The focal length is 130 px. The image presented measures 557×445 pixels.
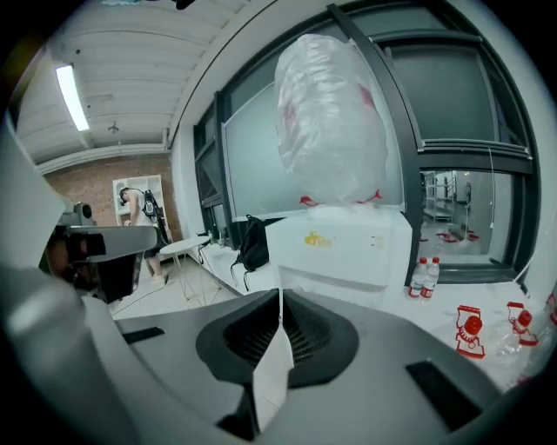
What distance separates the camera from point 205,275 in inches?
71.73

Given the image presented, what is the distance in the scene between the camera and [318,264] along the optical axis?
0.25 m

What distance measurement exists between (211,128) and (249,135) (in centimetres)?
127.6

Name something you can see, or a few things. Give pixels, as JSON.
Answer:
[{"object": "large clear water bottle", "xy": [331, 121]}]

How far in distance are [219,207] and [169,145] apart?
2.40 metres

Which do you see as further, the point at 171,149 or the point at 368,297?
the point at 171,149

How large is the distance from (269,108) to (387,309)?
1.50m

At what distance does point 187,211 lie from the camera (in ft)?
6.67

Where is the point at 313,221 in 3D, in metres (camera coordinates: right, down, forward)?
(0.067, -0.005, 0.263)

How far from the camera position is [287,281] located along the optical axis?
34.1cm

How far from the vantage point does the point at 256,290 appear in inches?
41.82

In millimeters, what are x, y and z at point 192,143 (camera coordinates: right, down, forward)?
(-1666, -1513, 2000)

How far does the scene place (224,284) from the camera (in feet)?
4.86

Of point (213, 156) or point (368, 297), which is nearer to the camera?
point (368, 297)

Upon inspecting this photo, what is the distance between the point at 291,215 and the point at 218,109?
5.901 feet

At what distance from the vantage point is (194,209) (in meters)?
2.12

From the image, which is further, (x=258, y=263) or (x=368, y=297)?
(x=258, y=263)

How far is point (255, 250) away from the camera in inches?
45.80
